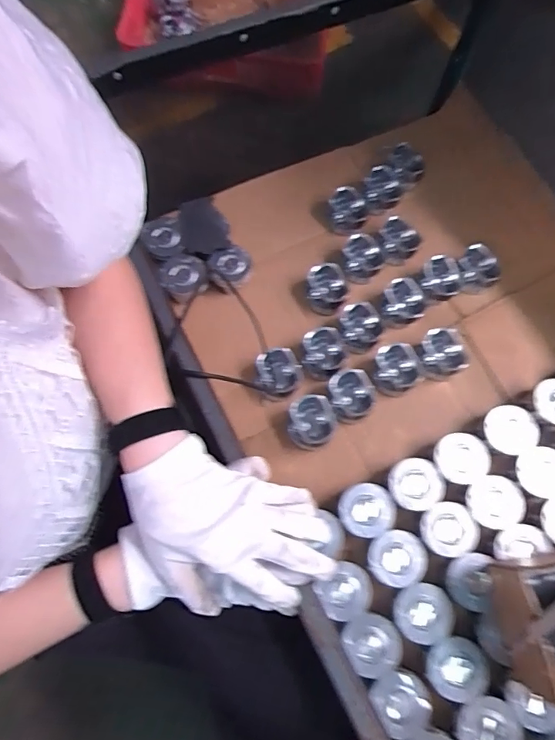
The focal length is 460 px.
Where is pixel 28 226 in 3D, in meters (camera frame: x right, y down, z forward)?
(-0.116, -0.067, 0.215)

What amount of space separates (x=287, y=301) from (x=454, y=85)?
22.08 inches

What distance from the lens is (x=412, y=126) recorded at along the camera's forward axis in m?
0.992

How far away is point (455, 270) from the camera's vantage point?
828mm

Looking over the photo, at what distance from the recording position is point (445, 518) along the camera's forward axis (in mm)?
670

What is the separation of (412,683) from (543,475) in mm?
349

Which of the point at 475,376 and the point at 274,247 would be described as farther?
the point at 274,247

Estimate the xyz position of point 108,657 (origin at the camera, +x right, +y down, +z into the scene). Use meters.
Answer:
(-0.343, 0.582, 0.930)

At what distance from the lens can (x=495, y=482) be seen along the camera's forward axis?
686 mm

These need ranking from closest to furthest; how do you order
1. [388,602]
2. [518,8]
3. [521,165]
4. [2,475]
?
1. [2,475]
2. [388,602]
3. [518,8]
4. [521,165]

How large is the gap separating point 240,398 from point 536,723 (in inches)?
23.31

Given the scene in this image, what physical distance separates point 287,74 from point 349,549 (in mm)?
1337

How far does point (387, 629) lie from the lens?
2.043ft

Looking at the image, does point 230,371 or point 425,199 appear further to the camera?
point 425,199

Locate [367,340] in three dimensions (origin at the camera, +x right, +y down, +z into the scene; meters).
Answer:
(0.152, -0.050, 0.777)

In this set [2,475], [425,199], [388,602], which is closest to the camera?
[2,475]

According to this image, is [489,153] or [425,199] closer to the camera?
[489,153]

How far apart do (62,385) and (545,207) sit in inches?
34.99

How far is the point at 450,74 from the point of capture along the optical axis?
3.018 ft

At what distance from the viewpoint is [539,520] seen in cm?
67.9

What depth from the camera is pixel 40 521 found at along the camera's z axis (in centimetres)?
32.9

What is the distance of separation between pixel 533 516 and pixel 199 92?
1.455 meters

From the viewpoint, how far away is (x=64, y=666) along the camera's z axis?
0.918 metres
